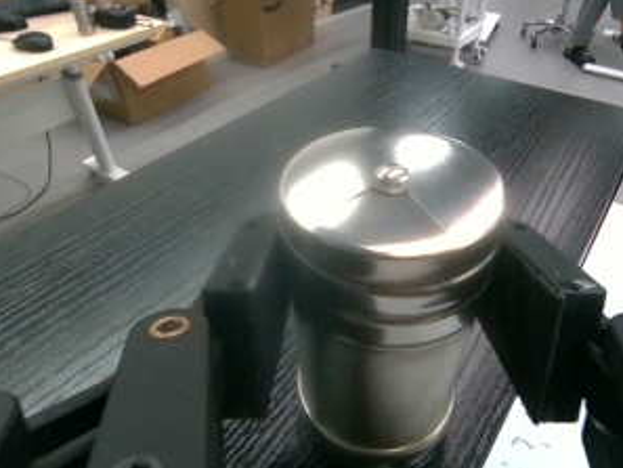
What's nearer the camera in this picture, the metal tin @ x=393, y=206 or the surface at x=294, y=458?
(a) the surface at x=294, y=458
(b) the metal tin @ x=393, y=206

b

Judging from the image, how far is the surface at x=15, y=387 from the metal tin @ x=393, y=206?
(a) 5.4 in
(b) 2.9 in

a

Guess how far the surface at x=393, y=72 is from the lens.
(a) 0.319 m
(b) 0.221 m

a

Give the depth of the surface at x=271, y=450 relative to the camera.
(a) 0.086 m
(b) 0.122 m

b

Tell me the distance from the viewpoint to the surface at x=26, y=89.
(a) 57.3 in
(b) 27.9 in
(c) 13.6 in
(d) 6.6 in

a

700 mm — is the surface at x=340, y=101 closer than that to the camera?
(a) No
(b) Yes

b

